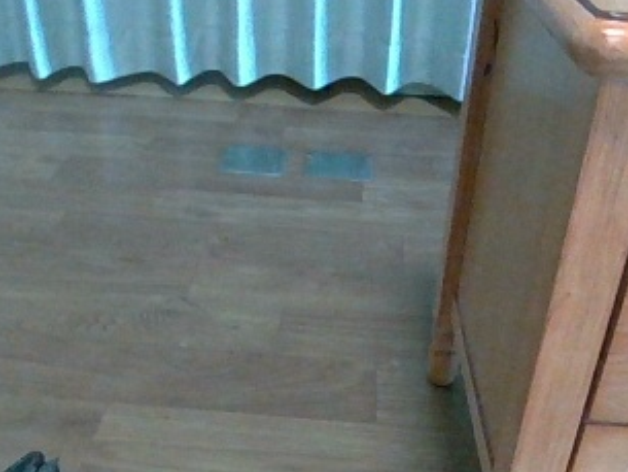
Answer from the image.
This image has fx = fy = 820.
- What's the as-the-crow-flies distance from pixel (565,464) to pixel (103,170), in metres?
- Around 1.166 metres, point to point.
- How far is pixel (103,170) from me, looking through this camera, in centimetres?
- 152.2 centimetres, roughly.
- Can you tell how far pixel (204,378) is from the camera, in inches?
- It's 38.5 inches away.
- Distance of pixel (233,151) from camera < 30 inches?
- No.
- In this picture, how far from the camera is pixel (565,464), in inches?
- Estimated at 20.9 inches.
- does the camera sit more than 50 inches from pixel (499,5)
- No.
